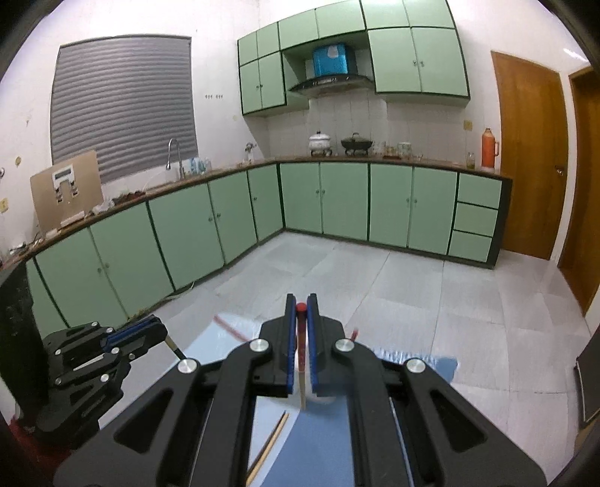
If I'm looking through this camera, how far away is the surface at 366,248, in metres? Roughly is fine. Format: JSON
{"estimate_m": 2.0}
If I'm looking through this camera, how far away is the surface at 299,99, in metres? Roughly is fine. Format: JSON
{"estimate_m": 2.1}
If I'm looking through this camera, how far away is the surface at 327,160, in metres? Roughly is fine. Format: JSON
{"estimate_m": 1.9}
